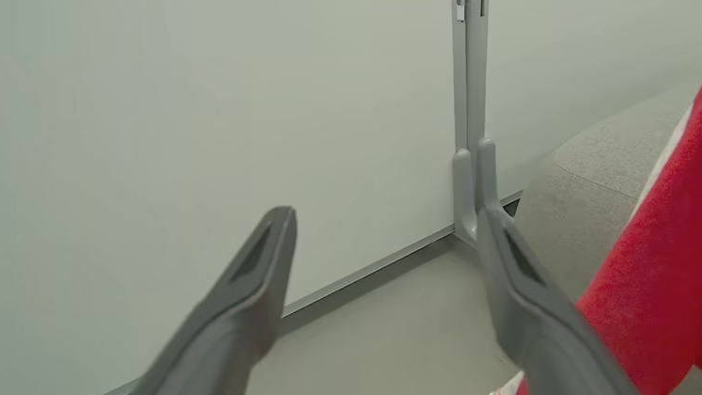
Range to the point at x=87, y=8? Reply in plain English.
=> The depth at the point at x=87, y=8 is 52.0 centimeters.
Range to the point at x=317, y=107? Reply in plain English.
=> The depth at the point at x=317, y=107 is 70.2 centimeters.
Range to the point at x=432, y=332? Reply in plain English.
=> The depth at the point at x=432, y=332 is 79.9 centimeters.
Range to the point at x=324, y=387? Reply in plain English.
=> The depth at the point at x=324, y=387 is 73.3 centimeters.
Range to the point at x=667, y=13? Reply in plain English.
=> The depth at the point at x=667, y=13 is 101.4 centimeters.
